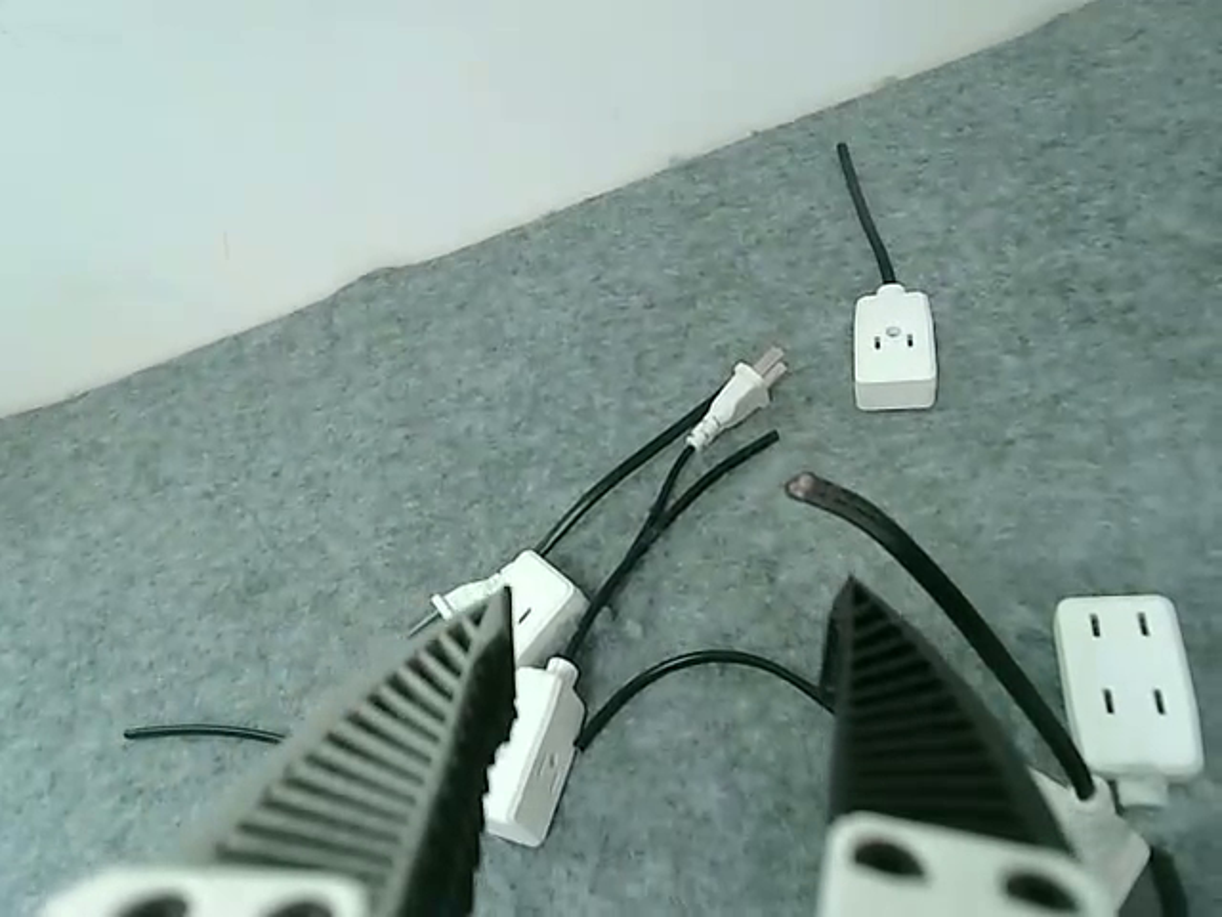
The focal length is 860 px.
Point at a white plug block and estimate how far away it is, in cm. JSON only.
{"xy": [892, 323], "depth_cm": 34.3}
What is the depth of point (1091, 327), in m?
0.34
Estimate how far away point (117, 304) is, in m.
0.48
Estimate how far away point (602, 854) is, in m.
0.27
